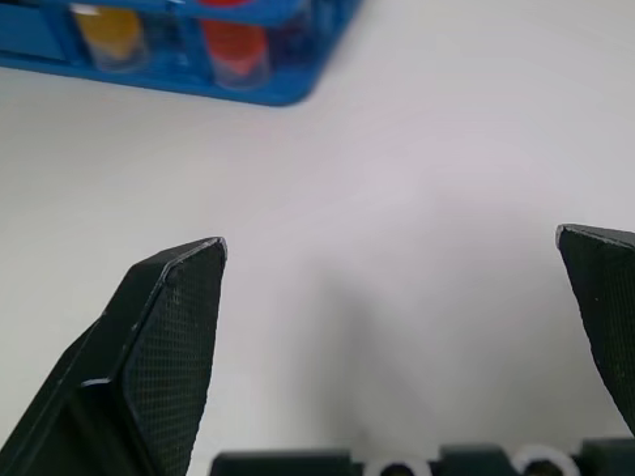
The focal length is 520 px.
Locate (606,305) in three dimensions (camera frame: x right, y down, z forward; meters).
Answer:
(0.048, 0.011, 0.083)

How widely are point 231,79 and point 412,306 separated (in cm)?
14.4

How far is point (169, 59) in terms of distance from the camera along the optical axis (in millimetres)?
262

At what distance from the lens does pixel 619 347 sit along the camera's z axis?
78 millimetres

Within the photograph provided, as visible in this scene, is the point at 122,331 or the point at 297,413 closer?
the point at 122,331

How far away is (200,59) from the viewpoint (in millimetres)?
245

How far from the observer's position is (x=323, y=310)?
0.161 metres

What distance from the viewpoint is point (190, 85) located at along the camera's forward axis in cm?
25.0

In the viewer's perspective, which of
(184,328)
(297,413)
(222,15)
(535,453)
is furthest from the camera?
(222,15)

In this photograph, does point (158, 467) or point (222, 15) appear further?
point (222, 15)

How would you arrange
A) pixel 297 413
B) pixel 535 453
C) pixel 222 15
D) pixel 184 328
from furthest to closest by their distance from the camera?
pixel 222 15
pixel 297 413
pixel 184 328
pixel 535 453

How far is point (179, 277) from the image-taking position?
0.079m

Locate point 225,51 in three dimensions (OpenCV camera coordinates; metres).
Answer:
(-0.041, -0.084, 0.235)

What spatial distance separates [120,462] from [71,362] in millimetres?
14

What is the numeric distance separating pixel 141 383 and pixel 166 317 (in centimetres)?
1.1

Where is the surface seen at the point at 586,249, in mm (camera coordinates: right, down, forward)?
(48, 2, 89)

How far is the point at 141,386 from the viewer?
65 mm

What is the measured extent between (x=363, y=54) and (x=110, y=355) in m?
0.231

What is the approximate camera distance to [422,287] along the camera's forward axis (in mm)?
165

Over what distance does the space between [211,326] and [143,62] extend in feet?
0.690

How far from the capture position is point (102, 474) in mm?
63

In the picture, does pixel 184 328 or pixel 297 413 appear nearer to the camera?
pixel 184 328
